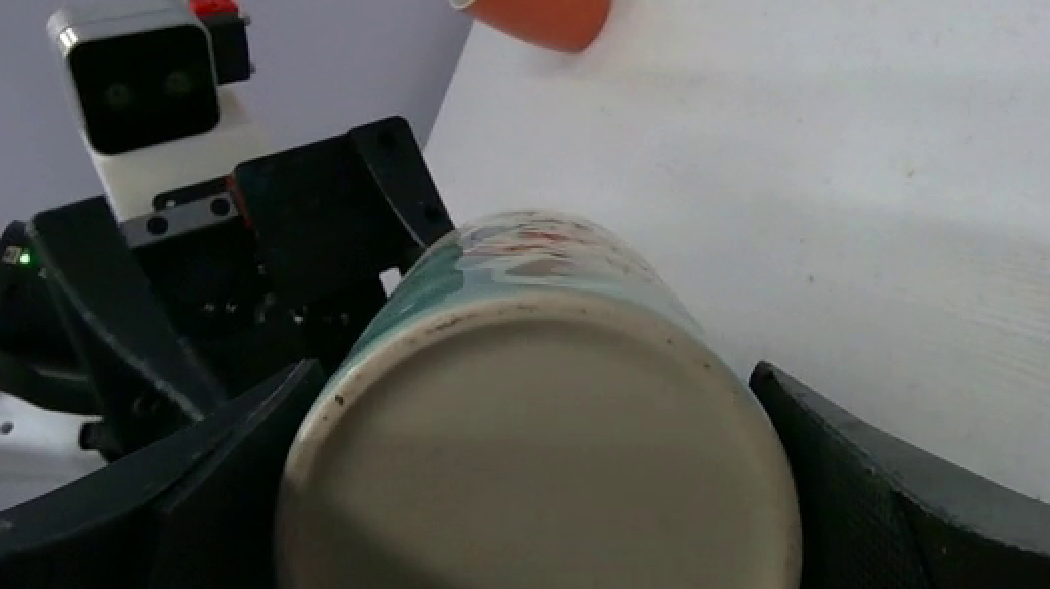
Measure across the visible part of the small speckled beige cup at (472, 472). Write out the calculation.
Real span ~ 6.6 cm
Opposite edges: (285, 472), (788, 472)
Span in pixels = 788 - 285 = 503 px
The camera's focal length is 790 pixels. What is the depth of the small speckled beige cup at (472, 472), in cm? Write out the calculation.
Distance from the camera = focal length * real span / span in pixels = 790 * 6.6 / 503 = 10.4 cm
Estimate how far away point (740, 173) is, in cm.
43.6
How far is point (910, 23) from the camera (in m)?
0.37
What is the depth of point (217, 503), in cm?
9.0
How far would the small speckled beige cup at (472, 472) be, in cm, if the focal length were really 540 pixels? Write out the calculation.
Distance from the camera = focal length * real span / span in pixels = 540 * 6.6 / 503 = 7.1 cm
